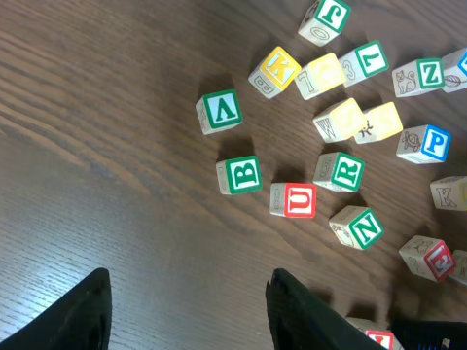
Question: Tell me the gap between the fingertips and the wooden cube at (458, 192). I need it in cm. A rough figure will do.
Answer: 35 cm.

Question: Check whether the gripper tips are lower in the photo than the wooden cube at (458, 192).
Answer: Yes.

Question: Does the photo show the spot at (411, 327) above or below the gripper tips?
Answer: Below.

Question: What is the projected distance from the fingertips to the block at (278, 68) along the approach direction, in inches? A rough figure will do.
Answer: 9 in.

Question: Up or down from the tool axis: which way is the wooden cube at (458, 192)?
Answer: Down.

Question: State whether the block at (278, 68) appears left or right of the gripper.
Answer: Right.

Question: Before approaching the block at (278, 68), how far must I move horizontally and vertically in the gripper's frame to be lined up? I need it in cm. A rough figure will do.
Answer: Right 8 cm / up 3 cm.

